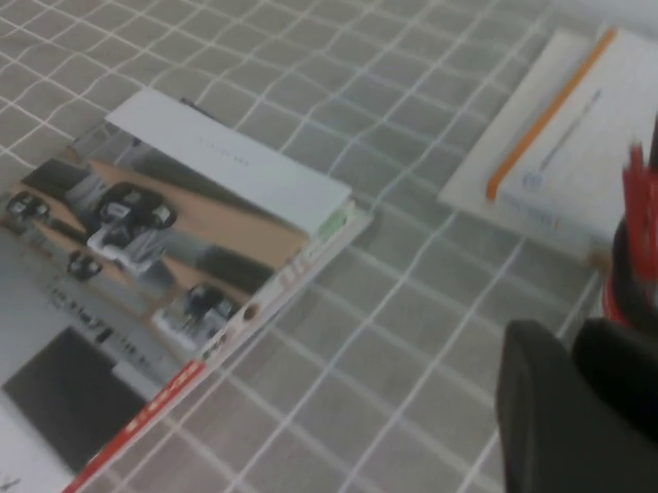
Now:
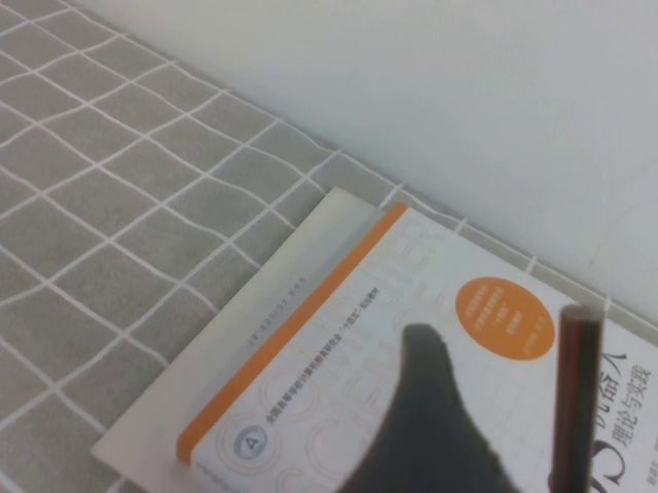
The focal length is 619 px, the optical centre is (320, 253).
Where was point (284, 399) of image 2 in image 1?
[548, 157]
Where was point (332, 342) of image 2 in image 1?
[573, 125]
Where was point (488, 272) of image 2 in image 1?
out of view
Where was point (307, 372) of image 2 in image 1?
[560, 143]
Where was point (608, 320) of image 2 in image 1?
out of view
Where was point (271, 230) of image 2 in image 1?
[515, 68]
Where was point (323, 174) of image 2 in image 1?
[545, 23]
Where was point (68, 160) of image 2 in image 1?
[369, 48]
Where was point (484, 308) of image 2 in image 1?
out of view
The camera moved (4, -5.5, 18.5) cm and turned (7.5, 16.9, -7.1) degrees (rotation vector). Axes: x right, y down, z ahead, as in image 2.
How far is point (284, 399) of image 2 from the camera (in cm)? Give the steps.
Same point in image 1: (548, 157)
Lens distortion: small
Without the rotation = (548, 157) rotated by (-7.5, -16.9, 7.1) degrees = (359, 258)
Shift in y = 258 − 399 = -141 px
Pixels from centre = 258 − 253 = 5 px
Depth = (focal length × move down − pixels from centre × move ahead) ÷ shift = (619 × (-5.5) − 5 × 18.5) ÷ (-141) = (-3404.5 − 92.5) ÷ (-141) = -3497 ÷ (-141) = 24.8 cm
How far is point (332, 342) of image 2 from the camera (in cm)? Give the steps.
Same point in image 1: (573, 125)
Lens distortion: small
Without the rotation = (573, 125) rotated by (-7.5, -16.9, 7.1) degrees = (383, 233)
Shift in y = 233 − 342 = -109 px
Pixels from centre = 233 − 253 = -20 px
Depth = (focal length × move down − pixels from centre × move ahead) ÷ shift = (619 × (-5.5) − (-20) × 18.5) ÷ (-109) = (-3404.5 − (-370)) ÷ (-109) = -3034.5 ÷ (-109) = 27.8 cm
